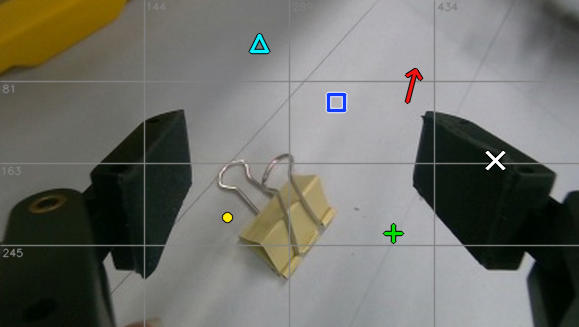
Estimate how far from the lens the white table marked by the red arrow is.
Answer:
23.3 cm.
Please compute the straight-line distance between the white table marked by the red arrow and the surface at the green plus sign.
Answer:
12.0 cm.
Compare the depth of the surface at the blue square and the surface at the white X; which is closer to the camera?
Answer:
The surface at the white X.
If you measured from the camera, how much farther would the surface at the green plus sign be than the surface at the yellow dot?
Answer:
2.4 cm.
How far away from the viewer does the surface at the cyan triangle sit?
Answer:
19.9 cm.
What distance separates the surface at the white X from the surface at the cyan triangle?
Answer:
15.5 cm.
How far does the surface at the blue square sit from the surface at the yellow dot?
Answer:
9.6 cm.
